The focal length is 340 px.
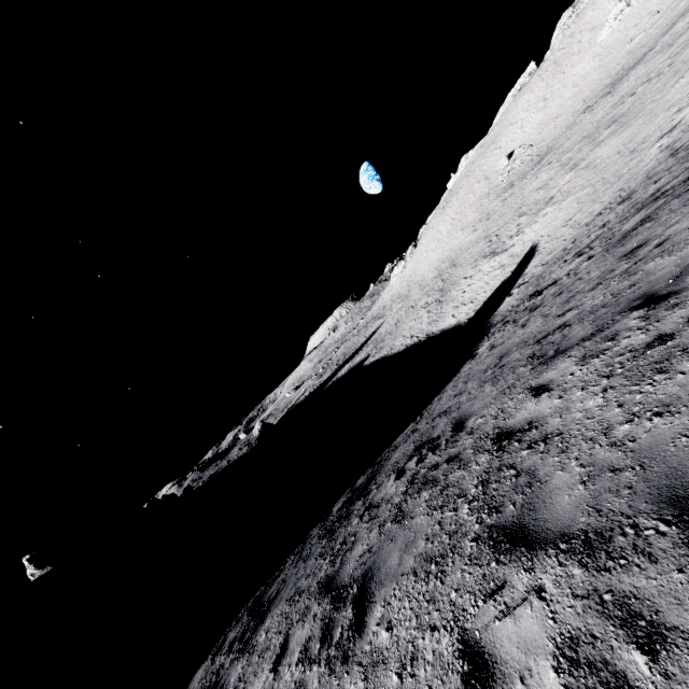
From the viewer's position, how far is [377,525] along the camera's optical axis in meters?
6.55

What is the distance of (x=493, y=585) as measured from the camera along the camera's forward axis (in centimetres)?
303

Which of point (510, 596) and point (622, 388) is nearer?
point (510, 596)

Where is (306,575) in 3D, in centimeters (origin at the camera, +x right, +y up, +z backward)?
(-83, -503, -750)

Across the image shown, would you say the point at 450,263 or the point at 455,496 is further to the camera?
the point at 450,263

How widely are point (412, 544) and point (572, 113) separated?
61979mm

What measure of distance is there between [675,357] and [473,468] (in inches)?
113

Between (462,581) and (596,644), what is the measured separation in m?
1.44

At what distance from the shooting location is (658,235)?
724 cm

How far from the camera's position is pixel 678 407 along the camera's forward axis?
2992 millimetres

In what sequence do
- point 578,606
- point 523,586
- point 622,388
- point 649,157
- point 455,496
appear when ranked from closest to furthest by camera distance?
point 578,606 → point 523,586 → point 622,388 → point 455,496 → point 649,157

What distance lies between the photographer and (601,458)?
3.27 metres

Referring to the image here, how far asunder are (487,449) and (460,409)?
365cm

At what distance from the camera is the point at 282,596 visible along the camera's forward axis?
24.6ft

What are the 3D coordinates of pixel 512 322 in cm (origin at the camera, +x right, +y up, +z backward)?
(785, 103, -1605)

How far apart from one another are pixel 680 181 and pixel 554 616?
40.0 feet

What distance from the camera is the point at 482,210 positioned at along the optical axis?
57.8 metres

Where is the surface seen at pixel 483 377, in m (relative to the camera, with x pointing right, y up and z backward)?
(4.16, -0.98, -10.29)

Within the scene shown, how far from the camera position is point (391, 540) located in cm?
546

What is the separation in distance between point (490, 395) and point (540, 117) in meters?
66.3

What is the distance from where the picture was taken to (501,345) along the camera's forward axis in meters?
13.1

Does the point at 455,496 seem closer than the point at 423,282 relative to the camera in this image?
Yes

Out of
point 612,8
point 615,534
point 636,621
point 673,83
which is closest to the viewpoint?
point 636,621
